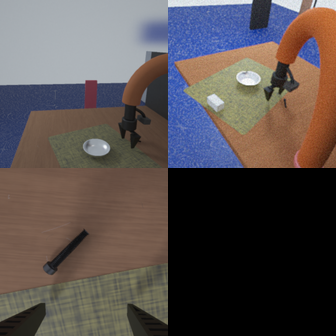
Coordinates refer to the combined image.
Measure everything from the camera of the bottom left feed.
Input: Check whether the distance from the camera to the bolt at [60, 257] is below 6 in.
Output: yep
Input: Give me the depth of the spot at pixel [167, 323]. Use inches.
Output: 4.5 in
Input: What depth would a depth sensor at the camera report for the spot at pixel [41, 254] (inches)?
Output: 4.6 in
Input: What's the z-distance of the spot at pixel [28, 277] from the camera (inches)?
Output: 4.7 in
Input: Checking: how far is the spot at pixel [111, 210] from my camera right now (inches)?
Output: 4.2 in
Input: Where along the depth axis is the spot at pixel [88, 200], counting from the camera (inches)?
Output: 4.2 in
